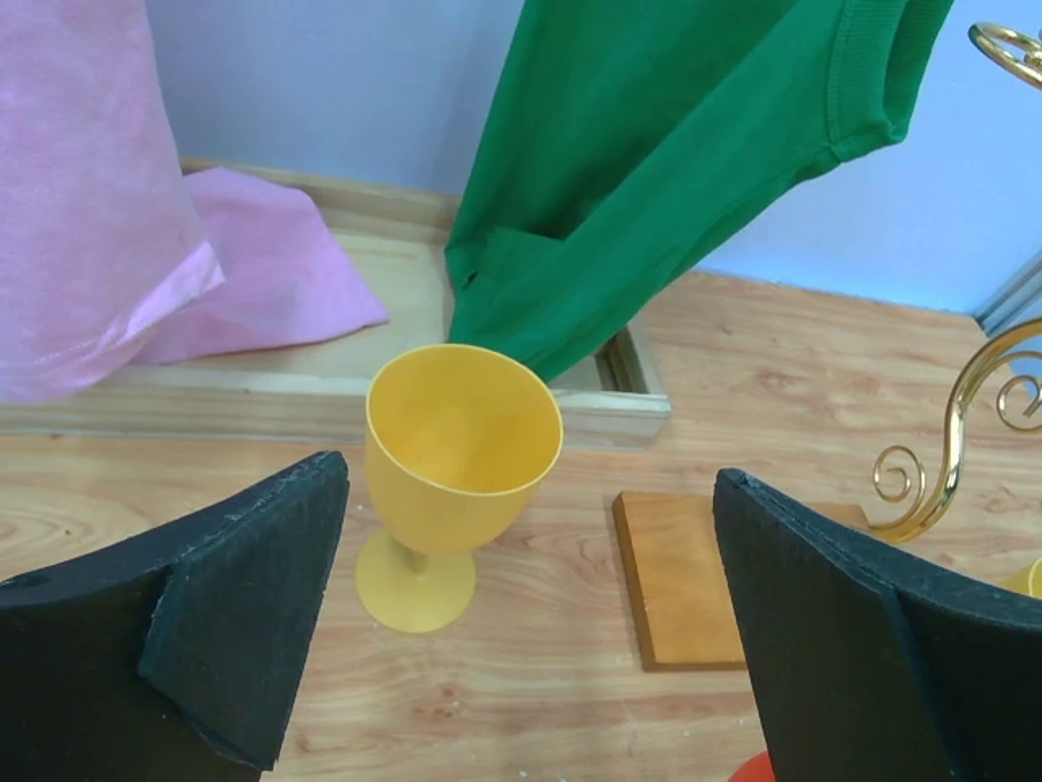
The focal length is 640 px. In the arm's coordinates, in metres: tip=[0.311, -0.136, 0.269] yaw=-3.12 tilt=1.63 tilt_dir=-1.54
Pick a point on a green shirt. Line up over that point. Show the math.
Green shirt: at (648, 126)
Spot straight below the gripper: (395, 753)
Error right in the image ≈ 0.083 m
Error up in the image ≈ 0.316 m
Image right, in the arm's axes = (cos(yaw), sin(yaw)) = (cos(-3.12), sin(-3.12)) = (-1.000, -0.022)
Image up, in the arm's axes = (-sin(yaw), cos(yaw)) = (0.022, -1.000)
Move = error right × image right + error up × image up = 0.083 × (-1.000, -0.022) + 0.316 × (0.022, -1.000) = (-0.076, -0.318) m
Target = tip + move = (0.311, -0.136) + (-0.076, -0.318) = (0.235, -0.454) m
Distance to move = √((-0.076)² + (-0.318)²) = 0.327 m
Lined up already (within 0.02 m)? 0.327 ≥ 0.02, so no
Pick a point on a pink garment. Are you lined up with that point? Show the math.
Pink garment: at (295, 292)
Spot straight below the gripper: (395, 753)
Error right in the image ≈ -0.130 m
Error up in the image ≈ 0.302 m
Image right, in the arm's axes = (cos(yaw), sin(yaw)) = (cos(-3.12), sin(-3.12)) = (-1.000, -0.022)
Image up, in the arm's axes = (-sin(yaw), cos(yaw)) = (0.022, -1.000)
Move = error right × image right + error up × image up = -0.130 × (-1.000, -0.022) + 0.302 × (0.022, -1.000) = (0.137, -0.299) m
Target = tip + move = (0.311, -0.136) + (0.137, -0.299) = (0.448, -0.435) m
Distance to move = √(0.137² + (-0.299)²) = 0.329 m
Lined up (within 0.02 m)? 0.329 ≥ 0.02, so no
